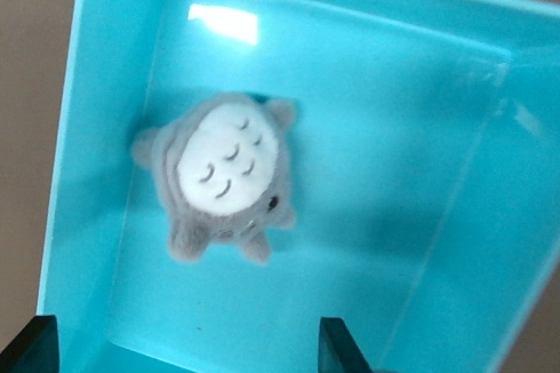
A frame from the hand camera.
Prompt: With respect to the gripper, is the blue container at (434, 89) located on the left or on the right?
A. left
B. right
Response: B. right

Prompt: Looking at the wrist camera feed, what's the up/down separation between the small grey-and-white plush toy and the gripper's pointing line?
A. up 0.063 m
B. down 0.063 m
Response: A. up 0.063 m

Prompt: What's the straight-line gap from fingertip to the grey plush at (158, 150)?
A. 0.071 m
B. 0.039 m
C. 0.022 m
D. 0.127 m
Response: D. 0.127 m

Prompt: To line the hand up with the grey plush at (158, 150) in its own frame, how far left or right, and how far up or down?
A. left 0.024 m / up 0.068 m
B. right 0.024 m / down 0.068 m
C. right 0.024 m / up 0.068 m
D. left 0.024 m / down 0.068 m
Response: A. left 0.024 m / up 0.068 m

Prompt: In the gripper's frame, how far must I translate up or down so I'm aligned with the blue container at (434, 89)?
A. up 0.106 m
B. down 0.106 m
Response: A. up 0.106 m

